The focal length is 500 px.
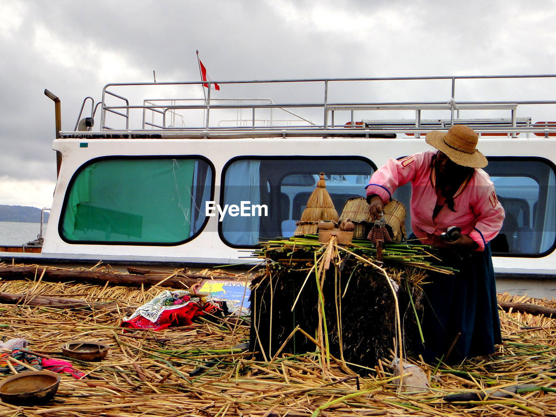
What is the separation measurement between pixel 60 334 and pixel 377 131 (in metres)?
4.24

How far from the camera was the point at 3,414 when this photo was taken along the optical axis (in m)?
2.09

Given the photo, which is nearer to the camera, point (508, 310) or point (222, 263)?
point (508, 310)

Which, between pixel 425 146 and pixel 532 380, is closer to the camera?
pixel 532 380

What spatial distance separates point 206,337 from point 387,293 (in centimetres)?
168

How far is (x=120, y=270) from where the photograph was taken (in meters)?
6.33

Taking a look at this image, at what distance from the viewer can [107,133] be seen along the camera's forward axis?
6943mm

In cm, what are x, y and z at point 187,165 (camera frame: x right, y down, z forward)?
(-120, -57, 660)

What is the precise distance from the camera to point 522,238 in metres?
5.80

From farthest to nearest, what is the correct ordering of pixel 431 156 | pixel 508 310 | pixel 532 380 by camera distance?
pixel 508 310, pixel 431 156, pixel 532 380

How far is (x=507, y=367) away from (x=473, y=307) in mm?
430

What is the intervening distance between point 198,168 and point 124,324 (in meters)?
2.84

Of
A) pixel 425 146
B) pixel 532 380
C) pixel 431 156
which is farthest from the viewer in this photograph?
pixel 425 146

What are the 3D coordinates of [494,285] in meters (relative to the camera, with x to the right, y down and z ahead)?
(1.50, 0.53, 3.47)

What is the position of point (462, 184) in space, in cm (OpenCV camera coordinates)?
(118, -15, 318)

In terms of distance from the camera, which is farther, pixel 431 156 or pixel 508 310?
pixel 508 310

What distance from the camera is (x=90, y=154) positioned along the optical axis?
269 inches

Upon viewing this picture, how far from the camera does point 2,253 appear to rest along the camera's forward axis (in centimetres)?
695

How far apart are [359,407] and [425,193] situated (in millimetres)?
1578

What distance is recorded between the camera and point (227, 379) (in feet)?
8.66

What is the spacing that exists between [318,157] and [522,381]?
3.89 m

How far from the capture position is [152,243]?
650 centimetres

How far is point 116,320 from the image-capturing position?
14.4 feet
